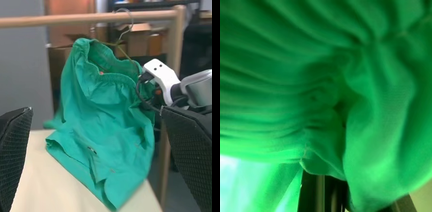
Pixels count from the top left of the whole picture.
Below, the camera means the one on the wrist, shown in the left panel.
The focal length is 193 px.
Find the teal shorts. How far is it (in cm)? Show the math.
Pixel: (105, 119)
Edges: (58, 109), (154, 142)
Apparent size = √((154 - 58)² + (142 - 109)²) = 102 px
Actual size ≈ 27.5 cm
Depth = focal length · actual size / apparent size = 193 · 27.5 / 102 = 52.0 cm
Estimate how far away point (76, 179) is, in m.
0.375
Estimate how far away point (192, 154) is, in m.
0.077
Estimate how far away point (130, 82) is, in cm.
50.4
